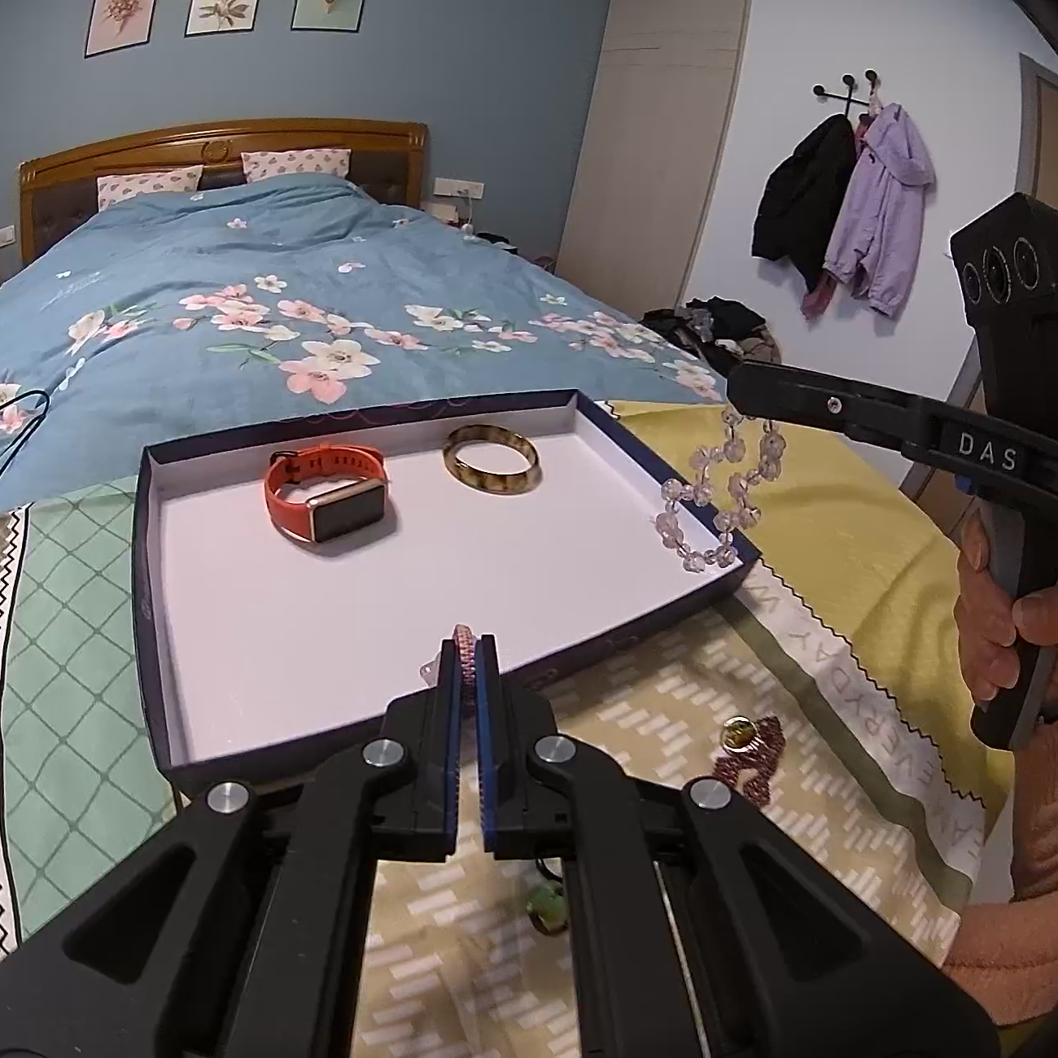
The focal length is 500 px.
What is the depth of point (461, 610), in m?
0.230
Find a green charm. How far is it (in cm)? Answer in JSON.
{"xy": [546, 905], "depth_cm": 13.1}
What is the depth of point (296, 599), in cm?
21.8
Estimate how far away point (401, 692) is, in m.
0.193
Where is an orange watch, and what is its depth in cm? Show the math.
Location: (356, 504)
Edge pixels: (266, 502), (386, 483)
Size in the image = sqrt((386 - 266)^2 + (502 - 483)^2) = 121 px
Real size ≈ 6.2 cm
Depth = focal length * real size / size in the image = 500 * 6.2 / 121 = 25.6 cm
